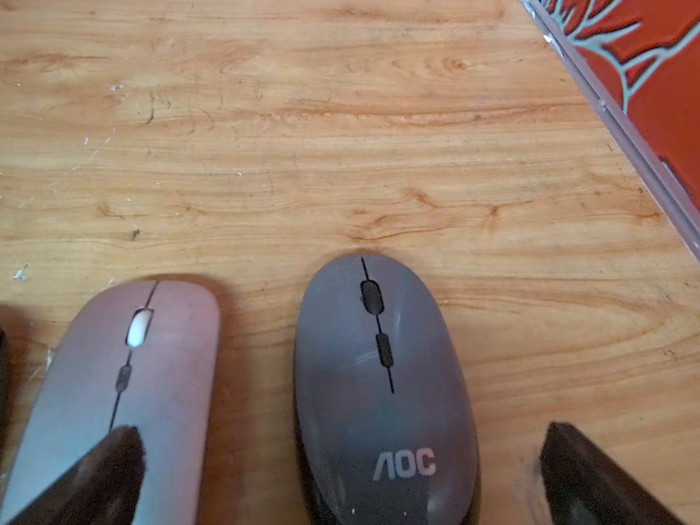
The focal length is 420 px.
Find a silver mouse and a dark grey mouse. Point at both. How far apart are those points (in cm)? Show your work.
Silver mouse: at (138, 362), depth: about 14.6 cm
Dark grey mouse: at (385, 402), depth: about 13.9 cm
Offset in the image plane: about 8.6 cm
Depth offset = 14.6 - 13.9 = 0.7 cm
Straight-line distance = sqrt(offset in the image plane^2 + depth offset^2) = sqrt(8.6^2 + 0.7^2) = 8.6 cm
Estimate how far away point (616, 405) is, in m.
0.173
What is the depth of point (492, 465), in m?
0.157
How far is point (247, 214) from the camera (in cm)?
20.9
